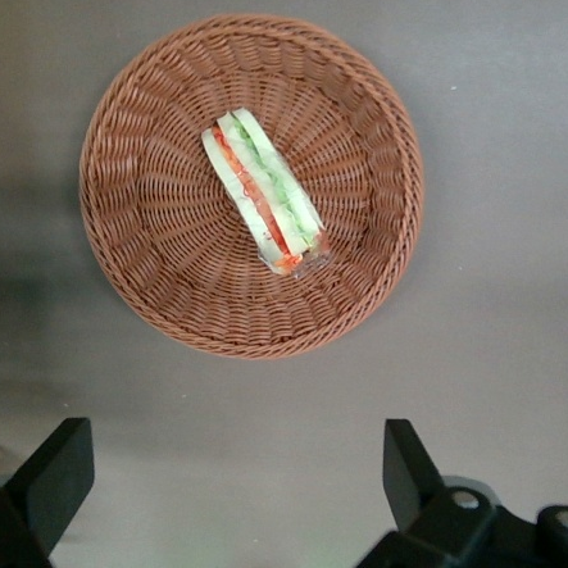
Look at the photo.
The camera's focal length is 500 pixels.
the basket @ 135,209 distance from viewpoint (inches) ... 18.5
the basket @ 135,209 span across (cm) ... 29.2
